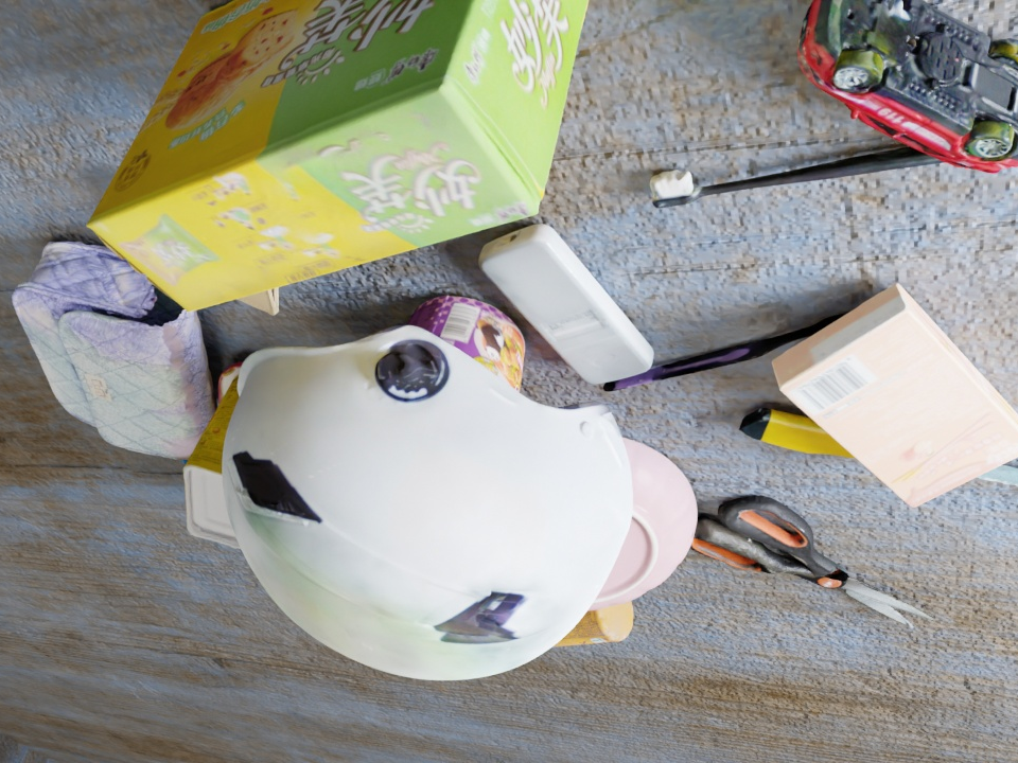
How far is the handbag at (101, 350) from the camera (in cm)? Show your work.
Opposite edges: (18, 285), (207, 425)
Physical span ≈ 18.5 cm
Span in pixels = √((207 − 18)² + (425 − 285)²) = 235 px
Focal length ≈ 970 px
Depth = focal length × physical span ÷ span in pixels = 970 × 18.5 ÷ 235 = 76.4 cm
